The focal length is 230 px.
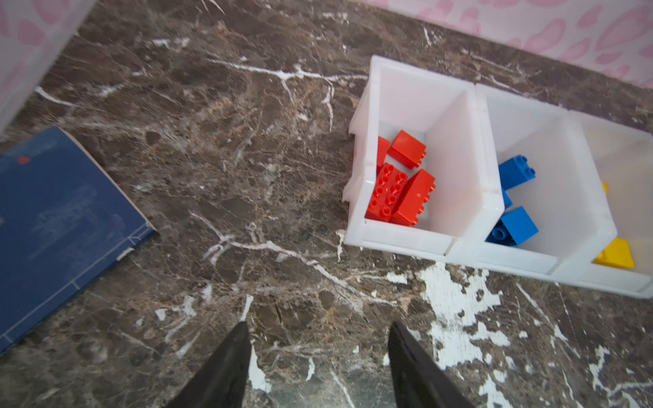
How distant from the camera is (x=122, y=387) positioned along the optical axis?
0.600 feet

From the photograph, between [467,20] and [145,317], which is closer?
[145,317]

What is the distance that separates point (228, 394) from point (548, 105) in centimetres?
38.8

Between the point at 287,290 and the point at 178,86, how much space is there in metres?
0.26

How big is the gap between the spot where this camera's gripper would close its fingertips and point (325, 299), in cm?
14.2

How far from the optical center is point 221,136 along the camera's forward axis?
27.0 cm

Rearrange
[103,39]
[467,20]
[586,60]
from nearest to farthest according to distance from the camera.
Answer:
[103,39], [467,20], [586,60]

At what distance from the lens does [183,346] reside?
198 millimetres

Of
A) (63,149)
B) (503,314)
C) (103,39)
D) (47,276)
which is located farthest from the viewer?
(103,39)

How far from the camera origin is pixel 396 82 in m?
0.26

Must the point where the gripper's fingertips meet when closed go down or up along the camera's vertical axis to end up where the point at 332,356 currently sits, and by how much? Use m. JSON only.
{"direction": "down", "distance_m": 0.083}

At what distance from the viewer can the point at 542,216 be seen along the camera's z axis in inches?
10.46

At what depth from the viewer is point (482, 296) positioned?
26.0 centimetres

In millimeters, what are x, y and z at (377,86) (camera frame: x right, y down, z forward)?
(60, -109, 230)

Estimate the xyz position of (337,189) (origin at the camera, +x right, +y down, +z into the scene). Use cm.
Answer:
(2.2, -1.5, 27.3)

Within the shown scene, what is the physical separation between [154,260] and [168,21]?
0.996 feet

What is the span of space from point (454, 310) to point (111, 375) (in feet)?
1.05

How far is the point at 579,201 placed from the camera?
0.23m

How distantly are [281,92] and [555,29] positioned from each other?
0.54 meters

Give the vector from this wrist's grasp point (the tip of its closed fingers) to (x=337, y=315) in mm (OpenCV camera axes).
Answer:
(19, 53, 133)

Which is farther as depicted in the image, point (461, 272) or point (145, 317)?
point (461, 272)

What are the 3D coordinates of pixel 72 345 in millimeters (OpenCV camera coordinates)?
(-199, 108, 186)

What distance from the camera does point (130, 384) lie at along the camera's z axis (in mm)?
184

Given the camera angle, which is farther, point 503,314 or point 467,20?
point 467,20

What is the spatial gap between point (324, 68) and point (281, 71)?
63 millimetres

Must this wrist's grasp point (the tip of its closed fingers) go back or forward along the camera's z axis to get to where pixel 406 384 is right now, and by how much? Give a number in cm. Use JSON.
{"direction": "back", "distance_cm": 1.7}

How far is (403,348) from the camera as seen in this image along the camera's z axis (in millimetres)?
78
